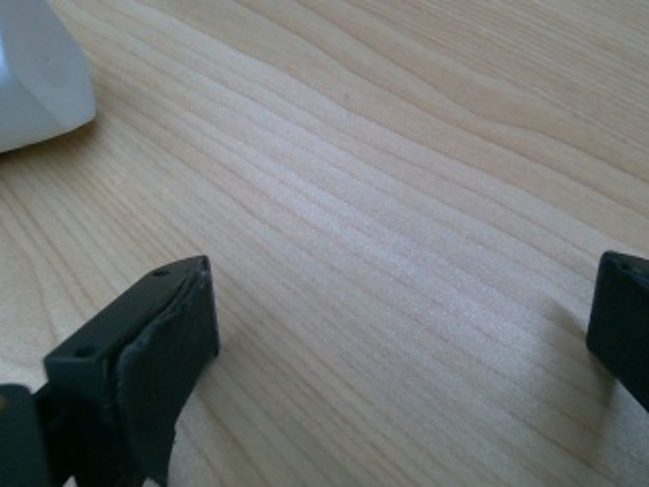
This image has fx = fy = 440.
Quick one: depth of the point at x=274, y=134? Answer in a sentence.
Looking through the camera, the point at x=274, y=134 is about 5.2 inches away.

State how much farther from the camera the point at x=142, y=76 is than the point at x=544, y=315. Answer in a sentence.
Relative to the point at x=544, y=315, the point at x=142, y=76 is further back by 1.8 inches.

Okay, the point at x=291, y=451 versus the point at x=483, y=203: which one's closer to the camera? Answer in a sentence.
When the point at x=291, y=451 and the point at x=483, y=203 are compared by distance to the camera, the closer is the point at x=291, y=451.

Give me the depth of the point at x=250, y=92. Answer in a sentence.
The point at x=250, y=92 has a depth from the camera of 5.5 inches.

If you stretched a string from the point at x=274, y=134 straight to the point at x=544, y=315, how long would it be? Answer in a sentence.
The segment joining the point at x=274, y=134 and the point at x=544, y=315 has a length of 3.5 inches.

